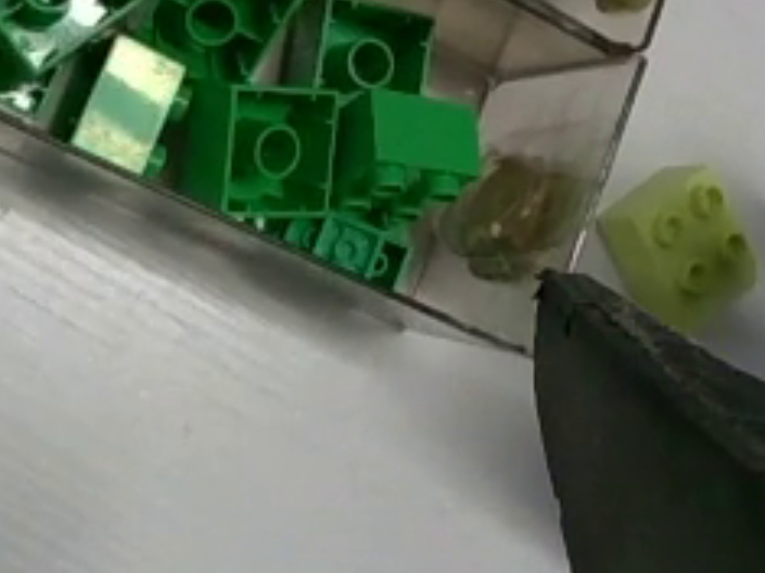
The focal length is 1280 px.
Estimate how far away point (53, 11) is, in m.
0.29
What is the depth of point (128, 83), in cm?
29.9
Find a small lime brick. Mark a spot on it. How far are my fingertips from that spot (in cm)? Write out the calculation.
Where the fingertips would meet: at (173, 299), depth ~ 14.9 cm
Small lime brick: at (675, 239), depth ~ 36.8 cm
Ahead = object depth - fingertip depth = 36.8 - 14.9 = 21.9 cm
Right of the fingertips ~ 13.7 cm
Down from the fingertips ~ 0.7 cm
Straight-line distance = sqrt(ahead**2 + right**2 + down**2) = sqrt(21.9**2 + 13.7**2 + 0.7**2) = 25.8 cm
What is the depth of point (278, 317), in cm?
34.9
